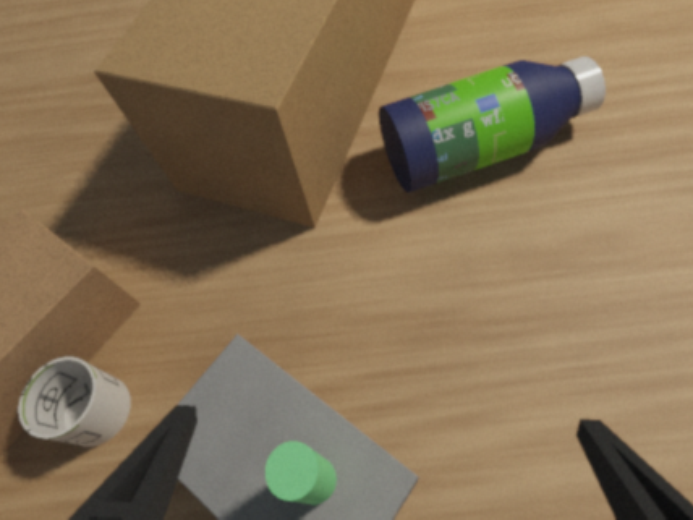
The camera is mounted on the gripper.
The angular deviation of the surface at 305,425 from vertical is 90°.
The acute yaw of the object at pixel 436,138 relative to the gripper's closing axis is 20°.
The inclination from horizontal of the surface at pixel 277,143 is 90°.
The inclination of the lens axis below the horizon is 63°.
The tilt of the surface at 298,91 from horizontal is 89°.
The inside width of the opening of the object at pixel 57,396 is 3 centimeters.
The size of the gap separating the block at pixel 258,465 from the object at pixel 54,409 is 3 centimeters.
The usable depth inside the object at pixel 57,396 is 3 centimeters.
